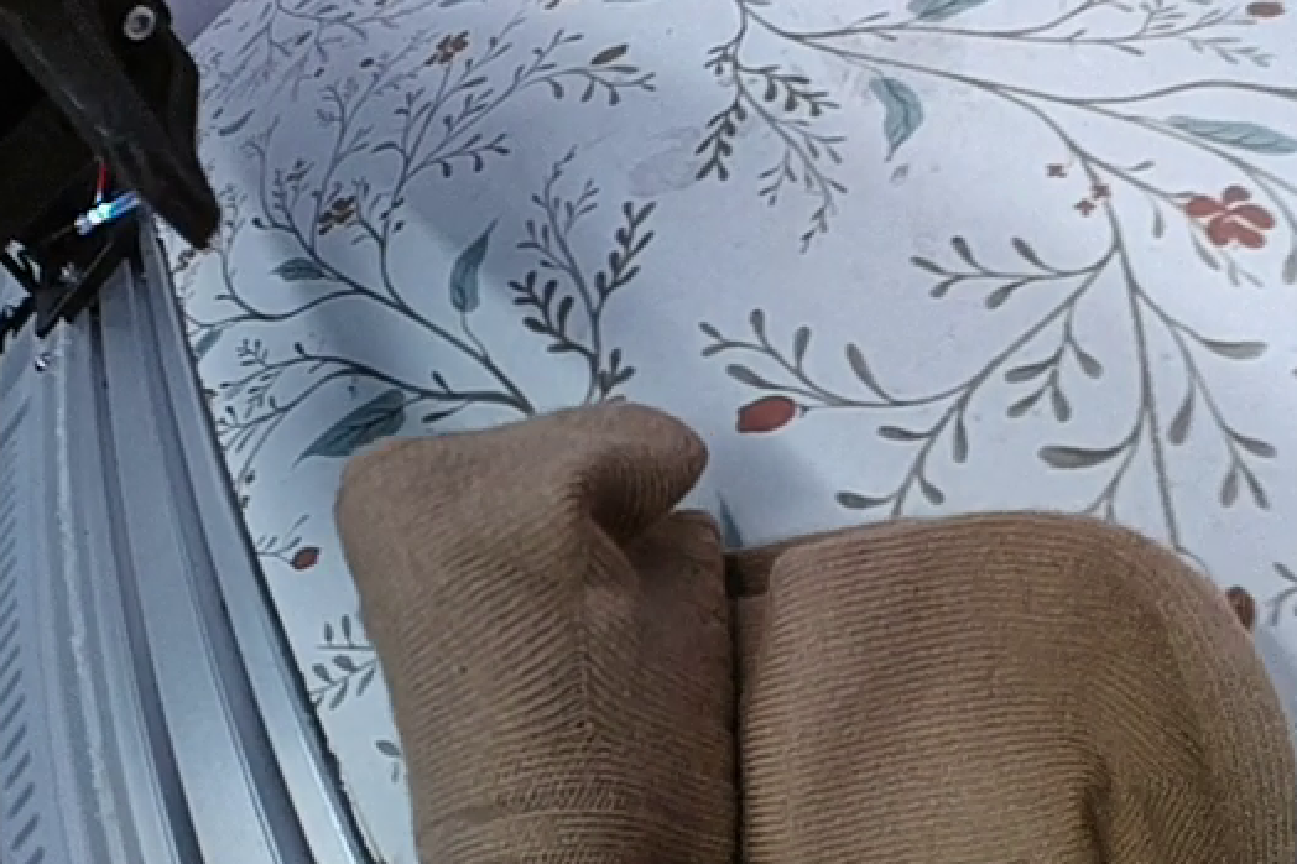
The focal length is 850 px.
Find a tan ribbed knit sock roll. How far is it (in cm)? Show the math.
Position in the image: (543, 595)
Edges: (412, 781), (731, 722)
Size in the image = √((731 − 412)² + (781 − 722)²) = 324 px
Real size ≈ 3.8 cm
Depth = focal length × real size ÷ size in the image = 850 × 3.8 ÷ 324 = 10.0 cm
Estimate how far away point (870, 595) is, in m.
0.095
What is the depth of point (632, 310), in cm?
16.4
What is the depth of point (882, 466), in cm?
12.3
